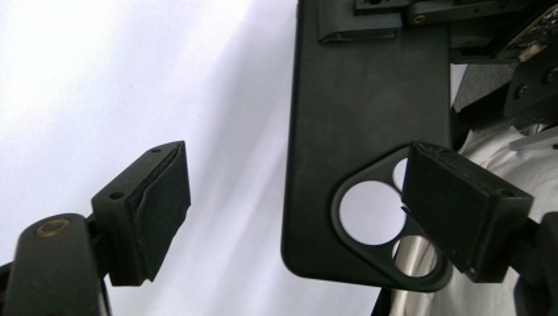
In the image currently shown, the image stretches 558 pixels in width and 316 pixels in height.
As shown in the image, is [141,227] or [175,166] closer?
[141,227]

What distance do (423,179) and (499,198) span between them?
27mm

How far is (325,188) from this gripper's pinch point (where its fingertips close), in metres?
0.024

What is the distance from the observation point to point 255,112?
23.7 centimetres

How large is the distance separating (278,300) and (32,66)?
0.252m

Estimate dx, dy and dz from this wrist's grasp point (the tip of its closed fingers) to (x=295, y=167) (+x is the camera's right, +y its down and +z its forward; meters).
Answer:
(-0.002, -0.002, 0.023)

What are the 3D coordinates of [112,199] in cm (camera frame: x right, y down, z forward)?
(-3.9, 1.0, 6.6)

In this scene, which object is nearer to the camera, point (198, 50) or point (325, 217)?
point (325, 217)

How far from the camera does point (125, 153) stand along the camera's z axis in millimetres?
210

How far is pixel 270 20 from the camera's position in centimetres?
24.7

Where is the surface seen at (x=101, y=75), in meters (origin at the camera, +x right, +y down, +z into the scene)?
(-0.130, -0.061, 0.210)

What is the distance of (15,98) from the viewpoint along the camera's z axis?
0.640 ft

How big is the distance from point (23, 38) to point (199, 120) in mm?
132

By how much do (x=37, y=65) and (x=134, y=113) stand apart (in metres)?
0.072

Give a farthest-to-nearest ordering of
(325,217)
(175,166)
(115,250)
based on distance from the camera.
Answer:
(325,217) → (175,166) → (115,250)

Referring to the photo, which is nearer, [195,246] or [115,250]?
[115,250]

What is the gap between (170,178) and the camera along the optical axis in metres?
0.088

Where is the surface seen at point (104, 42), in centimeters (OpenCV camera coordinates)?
(-13.0, -8.6, 21.2)

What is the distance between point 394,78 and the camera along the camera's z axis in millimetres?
138

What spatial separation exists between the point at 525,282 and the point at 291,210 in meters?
0.085

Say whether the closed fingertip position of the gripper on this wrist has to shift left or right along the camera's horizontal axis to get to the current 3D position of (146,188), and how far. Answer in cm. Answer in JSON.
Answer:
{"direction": "left", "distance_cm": 4.5}

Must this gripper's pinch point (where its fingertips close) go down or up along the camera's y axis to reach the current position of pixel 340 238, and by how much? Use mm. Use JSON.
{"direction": "down", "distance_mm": 30}

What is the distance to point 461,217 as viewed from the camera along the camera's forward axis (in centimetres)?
7.6

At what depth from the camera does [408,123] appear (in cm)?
13.4

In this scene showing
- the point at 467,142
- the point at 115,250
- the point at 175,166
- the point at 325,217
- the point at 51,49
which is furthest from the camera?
the point at 467,142

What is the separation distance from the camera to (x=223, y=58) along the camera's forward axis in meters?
0.234

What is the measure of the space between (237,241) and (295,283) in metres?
0.060
